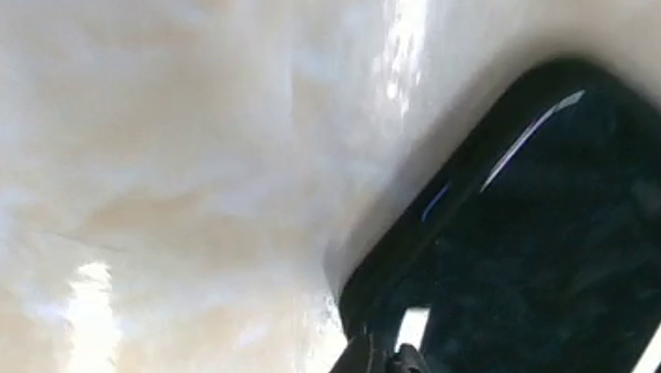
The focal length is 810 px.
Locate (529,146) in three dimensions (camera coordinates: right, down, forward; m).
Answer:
(0.036, -0.007, 0.145)

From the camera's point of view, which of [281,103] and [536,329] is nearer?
[281,103]

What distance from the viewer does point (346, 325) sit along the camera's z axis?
6.55 inches

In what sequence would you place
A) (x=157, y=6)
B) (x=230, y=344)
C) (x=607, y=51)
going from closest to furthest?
(x=157, y=6)
(x=607, y=51)
(x=230, y=344)

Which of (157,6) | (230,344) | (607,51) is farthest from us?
(230,344)

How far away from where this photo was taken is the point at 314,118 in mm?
141

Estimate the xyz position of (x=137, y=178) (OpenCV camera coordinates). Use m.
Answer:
(-0.033, -0.001, 0.140)

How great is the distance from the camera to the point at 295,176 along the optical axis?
14.7 cm

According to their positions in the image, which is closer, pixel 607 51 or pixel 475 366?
pixel 607 51

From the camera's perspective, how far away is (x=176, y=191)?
0.143 meters

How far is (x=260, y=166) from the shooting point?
0.473 ft

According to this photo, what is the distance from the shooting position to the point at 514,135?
14.5cm

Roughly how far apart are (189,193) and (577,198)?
0.073 meters

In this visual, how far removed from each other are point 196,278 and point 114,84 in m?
0.043

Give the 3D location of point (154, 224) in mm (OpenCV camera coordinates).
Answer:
(-31, 7, 146)

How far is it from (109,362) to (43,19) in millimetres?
72

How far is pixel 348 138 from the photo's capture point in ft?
0.474

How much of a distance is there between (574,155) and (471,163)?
0.063ft

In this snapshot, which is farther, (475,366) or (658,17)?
(475,366)

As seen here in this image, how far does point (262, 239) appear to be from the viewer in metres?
0.153

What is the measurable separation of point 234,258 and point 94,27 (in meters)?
0.051

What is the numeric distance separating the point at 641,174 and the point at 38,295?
0.381ft

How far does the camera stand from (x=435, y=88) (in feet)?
0.468
